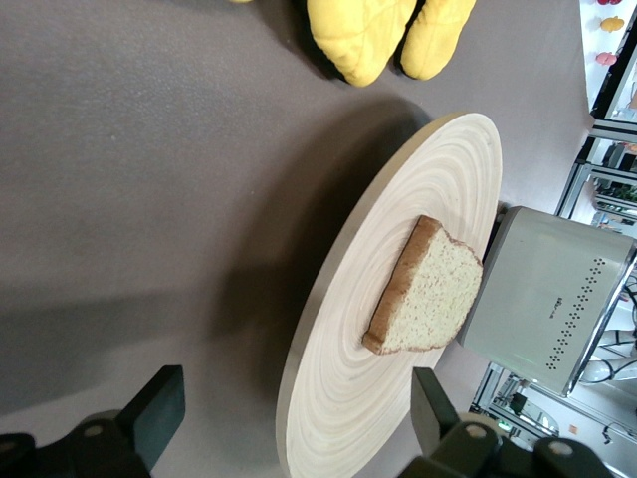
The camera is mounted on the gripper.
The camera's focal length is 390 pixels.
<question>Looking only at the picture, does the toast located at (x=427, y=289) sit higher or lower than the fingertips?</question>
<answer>higher</answer>
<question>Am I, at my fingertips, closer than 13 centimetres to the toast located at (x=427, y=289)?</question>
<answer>no</answer>
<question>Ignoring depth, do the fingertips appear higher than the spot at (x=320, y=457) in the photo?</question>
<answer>yes</answer>
